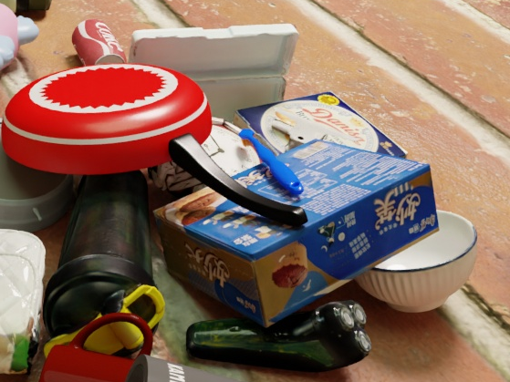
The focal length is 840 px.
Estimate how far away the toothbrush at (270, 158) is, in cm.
80.0
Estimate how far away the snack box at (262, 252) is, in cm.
76.0
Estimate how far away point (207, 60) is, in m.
0.948
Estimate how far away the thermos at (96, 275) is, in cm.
73.8
